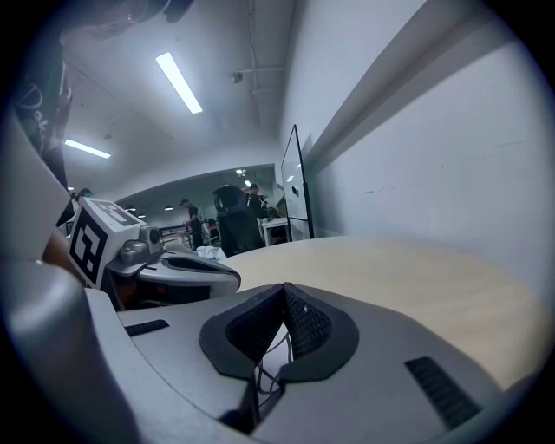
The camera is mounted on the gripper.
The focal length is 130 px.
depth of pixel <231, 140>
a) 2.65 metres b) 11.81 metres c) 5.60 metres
a
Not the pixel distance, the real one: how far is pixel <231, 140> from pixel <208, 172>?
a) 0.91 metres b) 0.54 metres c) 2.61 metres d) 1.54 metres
a
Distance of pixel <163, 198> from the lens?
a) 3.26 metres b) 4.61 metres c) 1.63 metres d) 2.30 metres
a
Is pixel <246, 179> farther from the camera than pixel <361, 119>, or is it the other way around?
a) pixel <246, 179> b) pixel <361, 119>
a
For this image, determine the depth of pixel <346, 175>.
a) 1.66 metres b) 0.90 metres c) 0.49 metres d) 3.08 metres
b
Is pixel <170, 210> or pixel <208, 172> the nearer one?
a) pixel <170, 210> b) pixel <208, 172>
b
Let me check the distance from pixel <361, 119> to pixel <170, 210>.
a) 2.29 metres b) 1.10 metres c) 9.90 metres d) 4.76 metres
d
